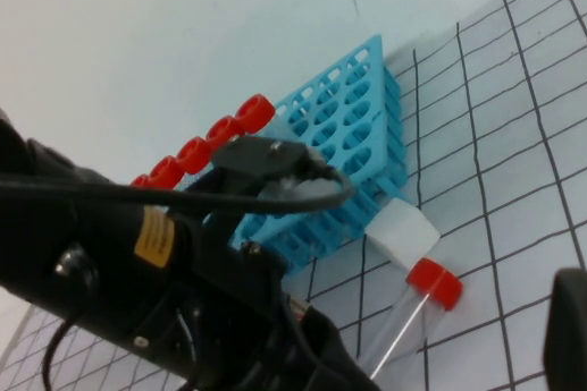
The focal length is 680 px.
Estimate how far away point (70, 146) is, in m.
0.70
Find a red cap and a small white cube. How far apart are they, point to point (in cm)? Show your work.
Red cap: at (429, 278), depth ≈ 37.0 cm
Small white cube: at (399, 231), depth ≈ 40.2 cm
Gap in the image plane ≈ 2.4 cm
Depth gap = 40.2 - 37.0 = 3.2 cm
Distance = √(gap in the image plane² + depth gap²) = √(2.4² + 3.2²) = 4.0 cm
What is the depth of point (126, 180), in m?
0.71
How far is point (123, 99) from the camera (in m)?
0.66
